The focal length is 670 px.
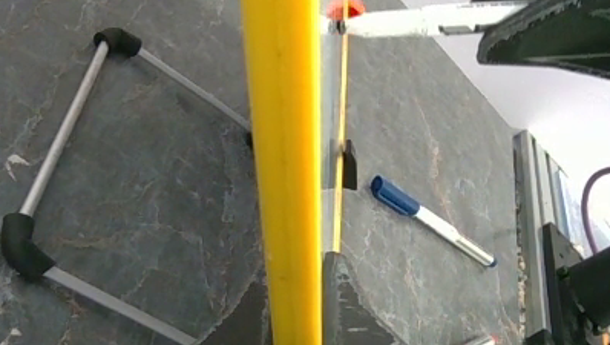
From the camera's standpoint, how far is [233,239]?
325 millimetres

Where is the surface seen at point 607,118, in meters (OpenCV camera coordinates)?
(0.385, -0.068, 0.839)

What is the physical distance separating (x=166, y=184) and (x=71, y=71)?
0.223 ft

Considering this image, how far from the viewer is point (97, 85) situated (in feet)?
1.03

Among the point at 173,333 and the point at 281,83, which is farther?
the point at 173,333

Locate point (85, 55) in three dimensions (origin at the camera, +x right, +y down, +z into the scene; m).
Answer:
(-0.105, -0.056, 0.320)

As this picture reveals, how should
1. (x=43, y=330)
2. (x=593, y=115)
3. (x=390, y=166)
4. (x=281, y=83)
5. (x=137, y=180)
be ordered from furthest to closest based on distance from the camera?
(x=593, y=115) → (x=390, y=166) → (x=137, y=180) → (x=43, y=330) → (x=281, y=83)

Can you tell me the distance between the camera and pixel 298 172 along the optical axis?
67mm

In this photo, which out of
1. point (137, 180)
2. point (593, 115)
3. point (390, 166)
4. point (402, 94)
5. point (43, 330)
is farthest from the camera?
point (593, 115)

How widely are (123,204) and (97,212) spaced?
15mm

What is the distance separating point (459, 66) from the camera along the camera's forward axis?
0.82 metres

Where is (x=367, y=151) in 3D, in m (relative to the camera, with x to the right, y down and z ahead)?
(0.046, -0.016, 0.488)

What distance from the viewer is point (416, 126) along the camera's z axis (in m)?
0.59

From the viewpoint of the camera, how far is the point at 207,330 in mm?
281

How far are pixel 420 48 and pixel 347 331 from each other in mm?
671

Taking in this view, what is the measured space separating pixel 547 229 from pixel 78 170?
0.52 m

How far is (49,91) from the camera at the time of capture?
0.29 meters

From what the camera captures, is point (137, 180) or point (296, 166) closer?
point (296, 166)

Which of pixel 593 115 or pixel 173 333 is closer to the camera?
pixel 173 333

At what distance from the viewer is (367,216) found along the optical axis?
1.427 feet

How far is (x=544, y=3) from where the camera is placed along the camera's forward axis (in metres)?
0.21

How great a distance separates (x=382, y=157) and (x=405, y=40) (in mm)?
246

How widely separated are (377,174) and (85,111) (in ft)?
0.79
